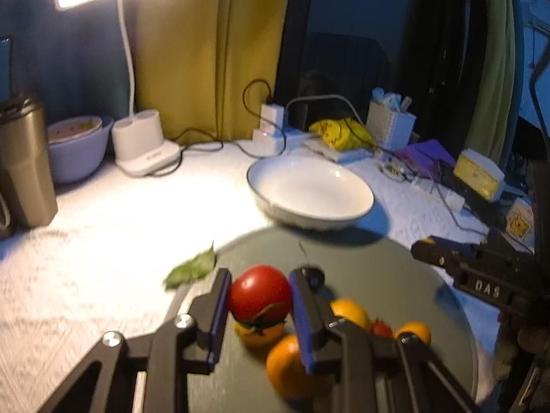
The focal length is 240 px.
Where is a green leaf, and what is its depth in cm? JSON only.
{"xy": [195, 269], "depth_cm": 21.8}
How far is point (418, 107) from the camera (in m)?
0.846
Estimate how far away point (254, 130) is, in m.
0.485
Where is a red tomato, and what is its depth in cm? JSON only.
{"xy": [263, 288], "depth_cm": 10.2}
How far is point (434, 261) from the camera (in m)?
0.166
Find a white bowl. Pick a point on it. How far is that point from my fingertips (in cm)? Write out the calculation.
Where the fingertips would meet: at (257, 279), depth ≈ 13.1 cm
White bowl: at (307, 192), depth ≈ 34.2 cm
Ahead = object depth − fingertip depth = 34.2 − 13.1 = 21.1 cm
Right of the fingertips ≈ 7.0 cm
Down from the fingertips ≈ -7.0 cm
Straight-line distance = √(ahead² + right² + down²) = √(21.1² + 7.0² + (-7.0)²) = 23.3 cm
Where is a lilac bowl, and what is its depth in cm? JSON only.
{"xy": [75, 158], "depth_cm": 26.9}
